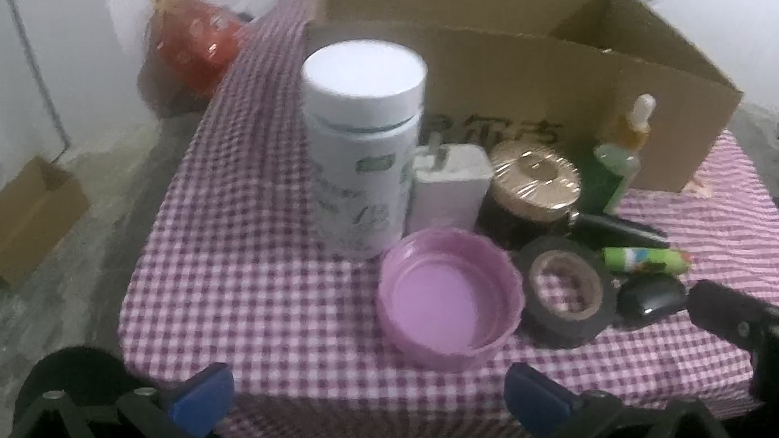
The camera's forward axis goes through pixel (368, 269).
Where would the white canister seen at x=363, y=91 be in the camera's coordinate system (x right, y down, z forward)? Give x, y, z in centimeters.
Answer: (-0.2, -7.1, 15.5)
